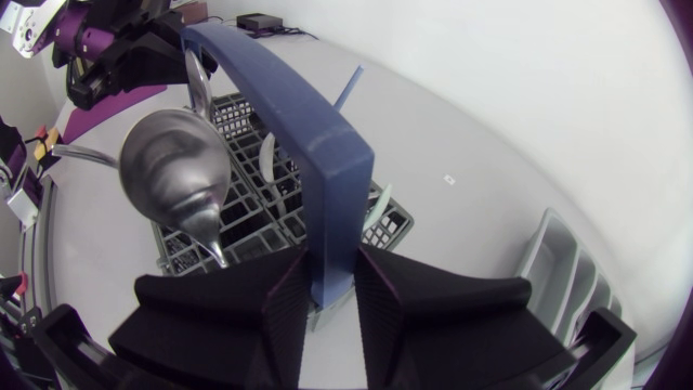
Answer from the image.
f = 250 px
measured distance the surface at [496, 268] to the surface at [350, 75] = 53.2 cm.
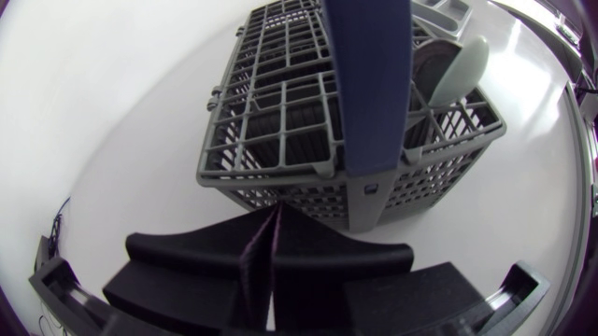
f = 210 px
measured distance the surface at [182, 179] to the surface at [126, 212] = 13.4 cm.
